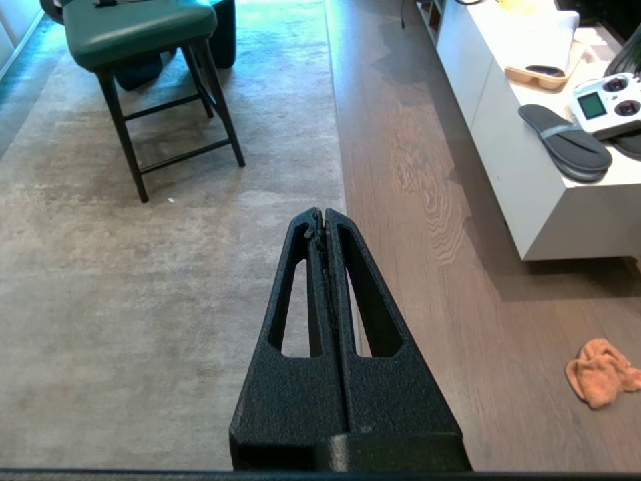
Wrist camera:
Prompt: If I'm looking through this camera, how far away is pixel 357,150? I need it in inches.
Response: roughly 69.0in

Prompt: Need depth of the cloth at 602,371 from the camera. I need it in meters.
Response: roughly 1.141m

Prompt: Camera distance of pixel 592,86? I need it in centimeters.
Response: roughly 118.3cm

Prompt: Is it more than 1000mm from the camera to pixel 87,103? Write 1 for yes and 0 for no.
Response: 1

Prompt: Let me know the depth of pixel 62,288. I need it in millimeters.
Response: roughly 1365mm

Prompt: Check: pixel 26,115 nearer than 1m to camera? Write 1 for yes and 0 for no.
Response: 0

